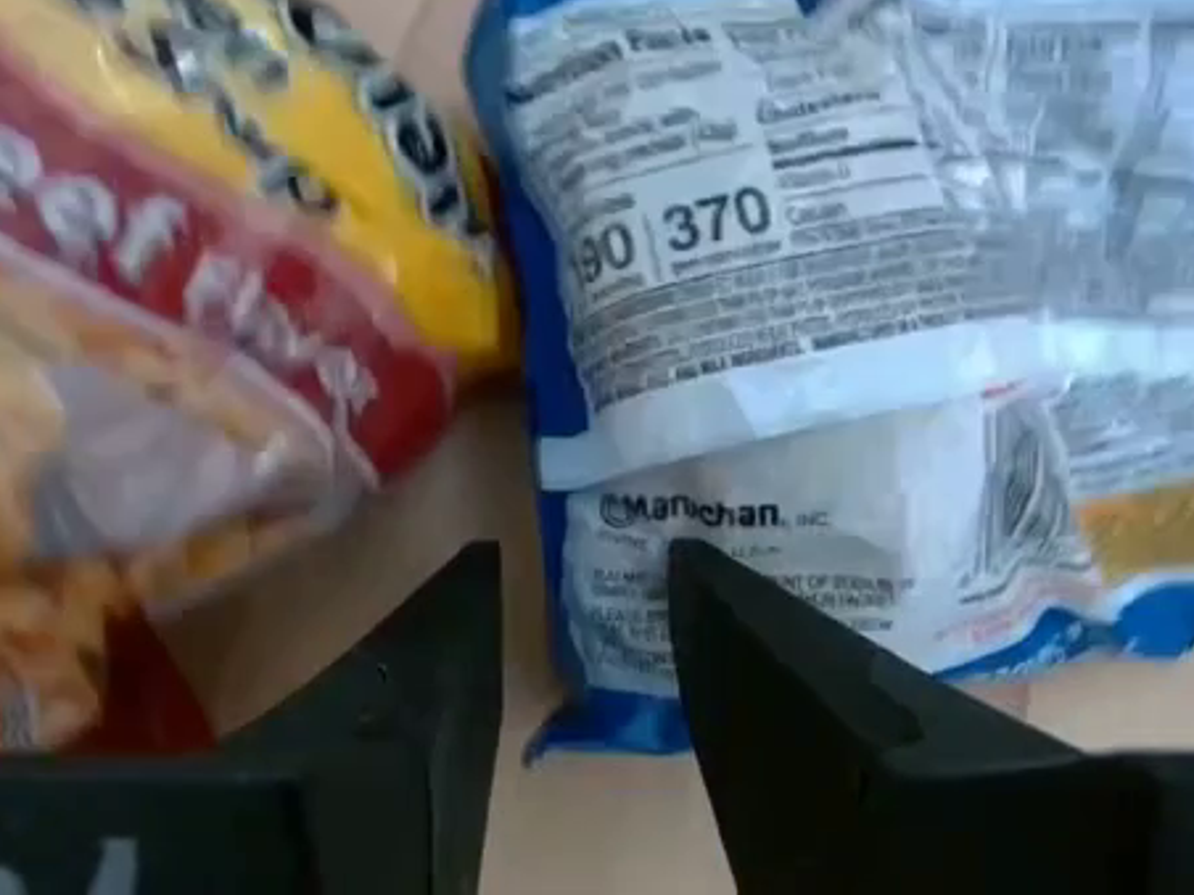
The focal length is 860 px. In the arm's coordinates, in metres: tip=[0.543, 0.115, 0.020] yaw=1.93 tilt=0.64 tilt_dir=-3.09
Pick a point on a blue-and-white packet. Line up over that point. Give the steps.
Blue-and-white packet: at (917, 318)
Where the gripper would land: (599, 570)
Offset right in the image ≈ 0.033 m
Offset up in the image ≈ 0.029 m
Image right, in the arm's axes = (cos(yaw), sin(yaw)) = (cos(1.93), sin(1.93)) = (-0.352, 0.936)
Image up, in the arm's axes = (-sin(yaw), cos(yaw)) = (-0.936, -0.352)
Move = offset right × image right + offset up × image up = 0.033 × (-0.352, 0.936) + 0.029 × (-0.936, -0.352) = (-0.039, 0.021) m
Goal = tip + move = (0.543, 0.115) + (-0.039, 0.021) = (0.504, 0.136) m
Length of the move = √((-0.039)² + 0.021²) = 0.044 m
Lined up before moving (within 0.02 m)? 0.044 ≥ 0.02, so no
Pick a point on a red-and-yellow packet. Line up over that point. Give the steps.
Red-and-yellow packet: at (19, 341)
Where the gripper would land: (599, 570)
Offset right in the image ≈ -0.059 m
Offset up in the image ≈ 0.016 m
Image right, in the arm's axes = (cos(yaw), sin(yaw)) = (cos(1.93), sin(1.93)) = (-0.352, 0.936)
Image up, in the arm's axes = (-sin(yaw), cos(yaw)) = (-0.936, -0.352)
Move = offset right × image right + offset up × image up = -0.059 × (-0.352, 0.936) + 0.016 × (-0.936, -0.352) = (0.006, -0.061) m
Goal = tip + move = (0.543, 0.115) + (0.006, -0.061) = (0.549, 0.054) m
Length of the move = √(0.006² + (-0.061)²) = 0.061 m
Lined up before moving (within 0.02 m)? 0.061 ≥ 0.02, so no
